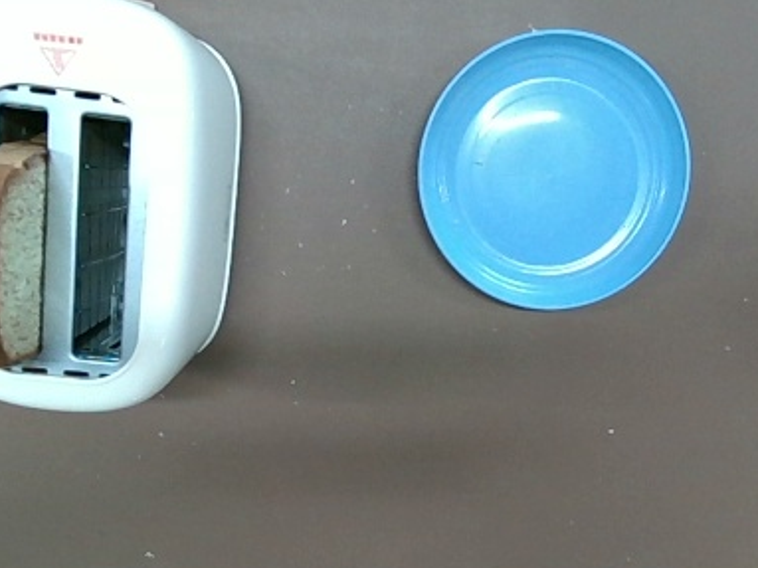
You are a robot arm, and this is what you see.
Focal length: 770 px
(1) what's the camera-frame offset from the toaster near (84, 70) to the slice near (0, 189) (left/right, up/down, forward/back)? (Unit: centimetres) Positive means right and up and forward.
Solution: (-1.8, -6.7, -4.4)
(2) Would you say the blue plate near (555, 143) is narrower than 40 centimeters? (Y/N)
Solution: Y
(3) If someone dragged the slice near (0, 189) to the blue plate near (555, 143), would that drag bring the object closer to the camera or farther from it?
Solution: farther
(4) To put the blue plate near (555, 143) where the slice near (0, 189) is, should it go right or left in the photo?
Solution: left
